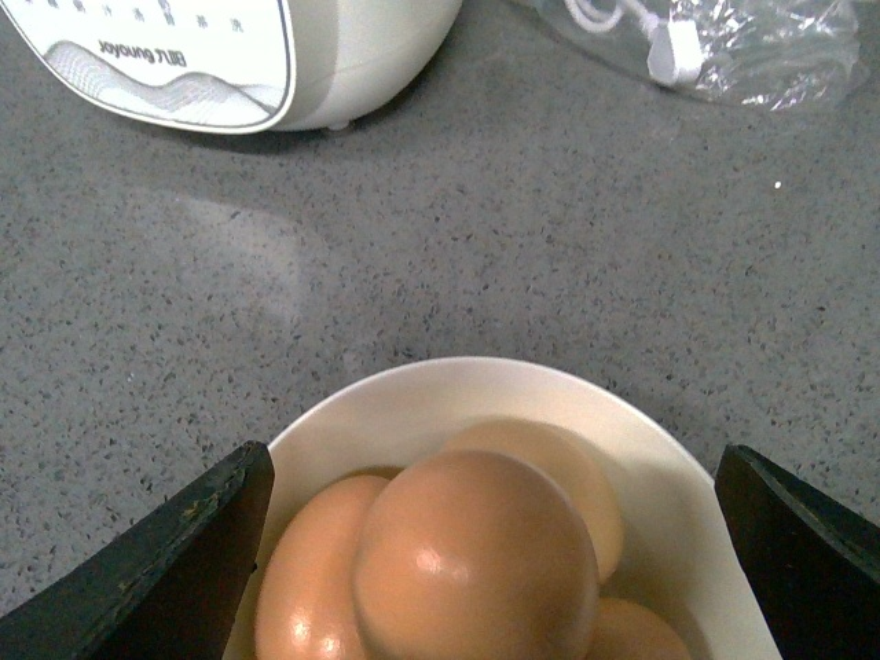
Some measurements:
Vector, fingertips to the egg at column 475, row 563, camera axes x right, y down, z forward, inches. (-0.1, 0.5, -0.7)
